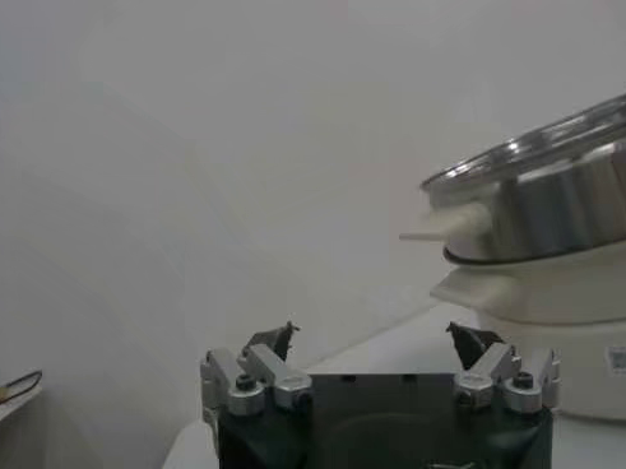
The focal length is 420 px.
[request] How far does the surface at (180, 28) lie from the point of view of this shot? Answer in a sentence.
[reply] The z-distance from the camera to the surface at (180, 28) is 61.7 centimeters.
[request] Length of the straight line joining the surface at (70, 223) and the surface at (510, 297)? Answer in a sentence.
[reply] In the real scene, the surface at (70, 223) and the surface at (510, 297) are separated by 61.2 centimeters, point to point.
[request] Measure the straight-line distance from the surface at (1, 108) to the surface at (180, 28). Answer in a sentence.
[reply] In the real scene, the surface at (1, 108) and the surface at (180, 28) are separated by 26.6 centimeters, point to point.
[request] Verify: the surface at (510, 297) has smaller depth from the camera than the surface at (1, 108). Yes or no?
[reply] yes
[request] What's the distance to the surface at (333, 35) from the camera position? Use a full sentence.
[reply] The distance between the camera and the surface at (333, 35) comes out to 64.2 centimeters.
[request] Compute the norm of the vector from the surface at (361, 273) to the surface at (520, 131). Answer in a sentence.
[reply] A string stretched from the surface at (361, 273) to the surface at (520, 131) would measure 37.1 centimeters.
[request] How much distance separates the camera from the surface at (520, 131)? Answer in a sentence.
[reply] Looking through the camera, the surface at (520, 131) is about 70.4 centimeters away.
